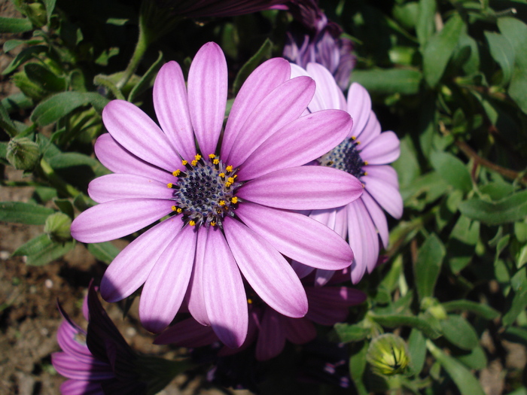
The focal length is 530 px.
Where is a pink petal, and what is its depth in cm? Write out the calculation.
Location: (303, 189)
Opposite edges: (238, 190), (361, 186)
Size in pixels = sqrt((361 - 238)^2 + (190 - 186)^2) = 123 px
True size: about 2.5 cm
Distance from the camera = focal length * true size / size in pixels = 530 * 2.5 / 123 = 10.8 cm
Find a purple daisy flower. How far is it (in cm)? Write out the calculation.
Location: (218, 194)
Opposite edges: (144, 325), (288, 63)
Size in pixels = sqrt((288 - 144)^2 + (325 - 63)^2) = 299 px
True size: about 6.4 cm
Distance from the camera = focal length * true size / size in pixels = 530 * 6.4 / 299 = 11.3 cm
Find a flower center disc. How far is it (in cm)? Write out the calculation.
Location: (205, 191)
Opposite edges: (196, 226), (214, 155)
Size in pixels = sqrt((214 - 196)^2 + (226 - 155)^2) = 73 px
True size: about 1.7 cm
Distance from the camera = focal length * true size / size in pixels = 530 * 1.7 / 73 = 12.3 cm
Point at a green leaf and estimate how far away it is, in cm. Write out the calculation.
Location: (65, 105)
Opposite edges: (31, 115), (103, 96)
Size in pixels = sqrt((103 - 31)^2 + (115 - 96)^2) = 74 px
True size: about 1.8 cm
Distance from the camera = focal length * true size / size in pixels = 530 * 1.8 / 74 = 12.9 cm
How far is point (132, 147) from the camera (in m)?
0.117
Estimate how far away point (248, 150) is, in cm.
11.6
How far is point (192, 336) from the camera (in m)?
0.130
